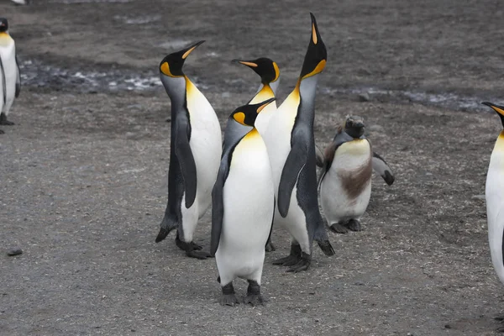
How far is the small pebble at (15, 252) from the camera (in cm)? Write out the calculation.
Edges: (6, 253), (22, 250)
Physical span ≈ 10.5 cm
Span in pixels = √((22 - 6)² + (253 - 250)²) = 16 px
Focal length ≈ 1640 px
Distance from the camera = focal length · physical span / span in pixels = 1640 · 10.5 / 16 = 1076.2 cm
